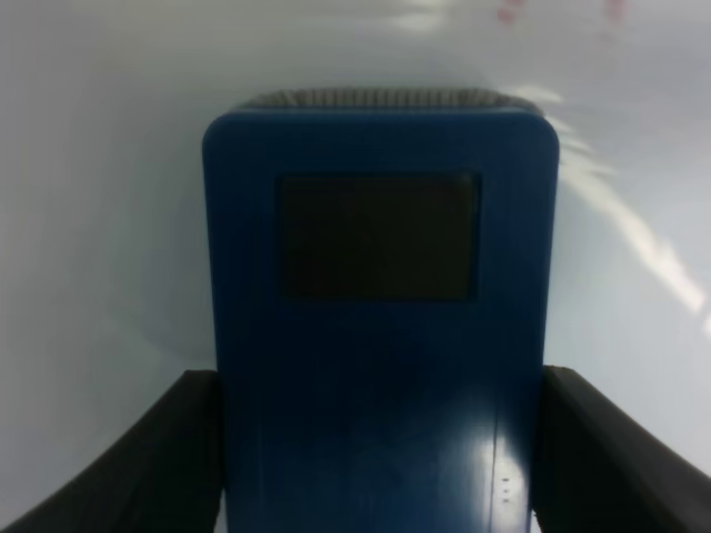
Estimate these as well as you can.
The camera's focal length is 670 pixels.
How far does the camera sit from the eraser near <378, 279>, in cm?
10.7 centimetres
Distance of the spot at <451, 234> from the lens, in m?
0.106 metres
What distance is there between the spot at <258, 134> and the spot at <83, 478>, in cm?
5.3 centimetres
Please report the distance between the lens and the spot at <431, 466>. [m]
0.113 metres
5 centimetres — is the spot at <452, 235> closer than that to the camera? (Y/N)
N
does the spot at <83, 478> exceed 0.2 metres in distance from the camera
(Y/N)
N
